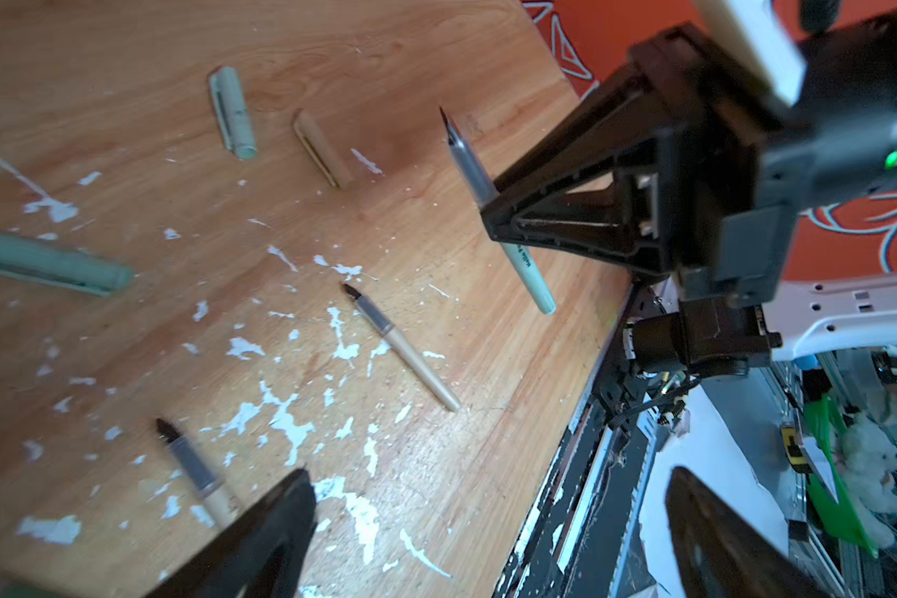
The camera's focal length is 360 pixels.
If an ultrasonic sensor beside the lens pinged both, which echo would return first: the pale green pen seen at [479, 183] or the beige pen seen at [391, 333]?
the pale green pen
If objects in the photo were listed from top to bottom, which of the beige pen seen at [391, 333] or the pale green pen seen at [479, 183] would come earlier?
the pale green pen
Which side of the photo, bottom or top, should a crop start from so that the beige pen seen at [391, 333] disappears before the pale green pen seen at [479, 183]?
bottom
